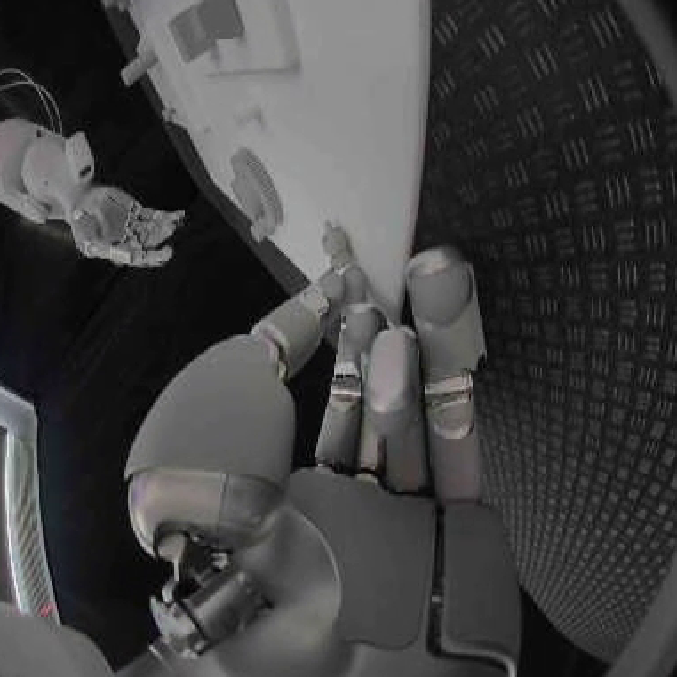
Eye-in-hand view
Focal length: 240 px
Input: So how far away from us is pixel (288, 109) in this picture?
A. 98 mm
B. 420 mm
C. 203 mm
Output: A
Input: So how far away from us is pixel (278, 173) in this picture?
A. 148 mm
B. 77 mm
Output: A
Input: So how far away from us is pixel (230, 66) in this picture?
A. 86 mm
B. 413 mm
C. 188 mm
D. 904 mm
Output: A
Input: So how far away from us is pixel (429, 182) in this picture?
A. 80 mm
B. 138 mm
Output: A
Input: So how far away from us is pixel (118, 196) in this picture?
A. 420 mm
B. 142 mm
C. 244 mm
D. 722 mm
Output: C
Input: So how far away from us is pixel (398, 301) in this picture?
A. 1040 mm
B. 533 mm
C. 273 mm
D. 140 mm
Output: D
Input: does pixel (214, 166) sit further than 400 mm away from the lens
A. Yes
B. No
Output: B
